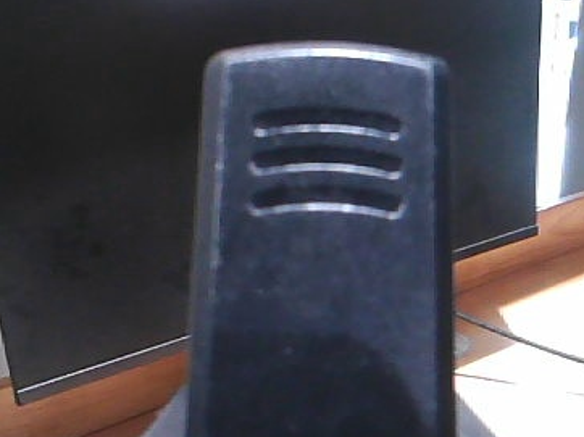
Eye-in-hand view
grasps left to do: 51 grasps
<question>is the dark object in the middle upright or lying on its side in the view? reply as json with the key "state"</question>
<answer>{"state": "upright"}</answer>
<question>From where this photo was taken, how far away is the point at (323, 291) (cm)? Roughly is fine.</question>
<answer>10 cm</answer>
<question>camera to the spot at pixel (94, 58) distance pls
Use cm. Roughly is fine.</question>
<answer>52 cm</answer>
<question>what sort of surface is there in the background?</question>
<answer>it's an orange-brown wooden surface, partly lit by bright sunlight.</answer>
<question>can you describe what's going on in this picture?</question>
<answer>a dark, rounded-corner object with three curved slots near its top fills the middle of the view, very close to the camera. behind it is a wide black panel that looks like a monitor, with an orange-brown wooden surface below. bright sunlight comes in on the right, where a thin dark cable is also visible.</answer>
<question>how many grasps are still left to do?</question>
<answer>51 grasps left</answer>
